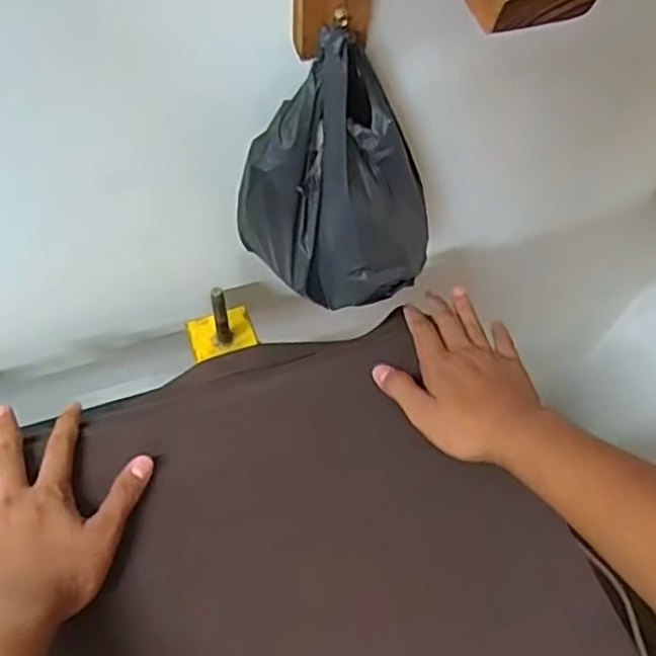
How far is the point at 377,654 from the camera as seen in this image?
0.507 meters

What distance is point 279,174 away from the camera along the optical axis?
1.638 feet

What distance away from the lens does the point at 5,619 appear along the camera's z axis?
396 mm

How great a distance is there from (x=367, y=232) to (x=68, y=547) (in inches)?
12.05

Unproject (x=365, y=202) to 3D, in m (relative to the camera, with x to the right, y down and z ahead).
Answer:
(0.028, -0.092, 0.507)

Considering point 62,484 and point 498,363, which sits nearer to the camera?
point 62,484

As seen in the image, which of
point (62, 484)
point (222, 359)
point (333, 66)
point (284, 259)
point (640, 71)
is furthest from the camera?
point (640, 71)

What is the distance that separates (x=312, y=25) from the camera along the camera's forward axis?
17.86 inches

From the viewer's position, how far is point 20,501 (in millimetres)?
493

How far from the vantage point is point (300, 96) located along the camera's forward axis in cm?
47.8

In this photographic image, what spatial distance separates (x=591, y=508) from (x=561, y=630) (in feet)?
0.438

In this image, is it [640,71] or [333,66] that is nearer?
[333,66]

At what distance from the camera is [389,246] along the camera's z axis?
20.86 inches

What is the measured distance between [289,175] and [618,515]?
0.313m

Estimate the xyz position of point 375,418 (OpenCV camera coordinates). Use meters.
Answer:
(0.040, 0.078, 0.590)

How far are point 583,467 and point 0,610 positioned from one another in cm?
36.6

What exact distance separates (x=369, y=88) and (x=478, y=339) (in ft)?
0.771

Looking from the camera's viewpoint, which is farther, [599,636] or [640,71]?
[640,71]

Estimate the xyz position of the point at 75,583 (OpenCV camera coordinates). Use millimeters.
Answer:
(-167, 169, 455)

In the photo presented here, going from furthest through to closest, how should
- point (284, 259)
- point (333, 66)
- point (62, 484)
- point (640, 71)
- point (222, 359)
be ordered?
point (640, 71) → point (222, 359) → point (284, 259) → point (62, 484) → point (333, 66)

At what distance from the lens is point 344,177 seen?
1.589 feet

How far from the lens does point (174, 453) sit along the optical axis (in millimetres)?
558

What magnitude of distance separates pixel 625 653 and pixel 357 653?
0.621ft
